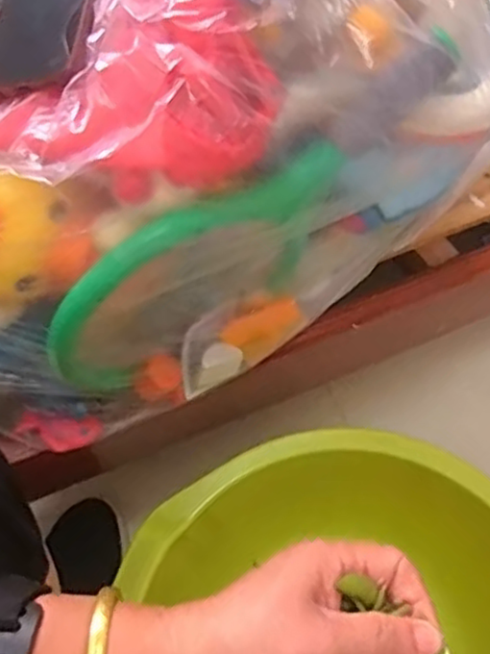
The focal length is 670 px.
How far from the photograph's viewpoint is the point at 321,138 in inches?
17.13

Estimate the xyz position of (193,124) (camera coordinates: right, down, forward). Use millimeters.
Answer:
(-28, -109, 355)

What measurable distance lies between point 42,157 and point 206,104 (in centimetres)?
10.5

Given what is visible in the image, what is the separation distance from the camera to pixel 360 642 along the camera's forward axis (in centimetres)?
28.4

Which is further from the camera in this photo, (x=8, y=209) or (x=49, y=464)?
(x=49, y=464)

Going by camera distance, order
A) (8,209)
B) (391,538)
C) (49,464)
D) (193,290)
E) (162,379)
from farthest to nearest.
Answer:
(391,538)
(49,464)
(162,379)
(193,290)
(8,209)

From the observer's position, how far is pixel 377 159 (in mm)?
444

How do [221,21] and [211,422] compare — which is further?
[211,422]

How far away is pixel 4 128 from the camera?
39.9 cm

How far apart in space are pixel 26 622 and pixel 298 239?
29.5 cm

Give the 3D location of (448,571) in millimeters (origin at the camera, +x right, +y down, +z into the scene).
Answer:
(257, 307, 861)

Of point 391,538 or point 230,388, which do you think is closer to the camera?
point 230,388

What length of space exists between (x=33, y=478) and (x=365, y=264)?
0.385 m

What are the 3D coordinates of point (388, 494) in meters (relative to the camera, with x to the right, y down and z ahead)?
(0.194, 0.223, 0.914)

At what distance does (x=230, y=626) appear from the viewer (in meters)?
0.286

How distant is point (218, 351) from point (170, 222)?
155 millimetres

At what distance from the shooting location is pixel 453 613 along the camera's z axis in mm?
815

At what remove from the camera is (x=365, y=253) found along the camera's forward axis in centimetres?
55.4

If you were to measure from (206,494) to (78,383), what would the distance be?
0.565ft

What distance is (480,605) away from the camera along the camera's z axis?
83.1cm

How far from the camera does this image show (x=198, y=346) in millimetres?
533

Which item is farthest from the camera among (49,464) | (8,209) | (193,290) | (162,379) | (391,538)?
(391,538)

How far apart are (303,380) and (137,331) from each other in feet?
0.956
